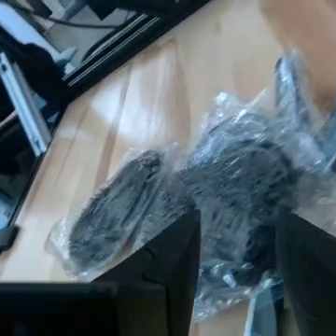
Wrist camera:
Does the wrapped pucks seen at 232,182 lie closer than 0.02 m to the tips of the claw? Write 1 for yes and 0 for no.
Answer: 0
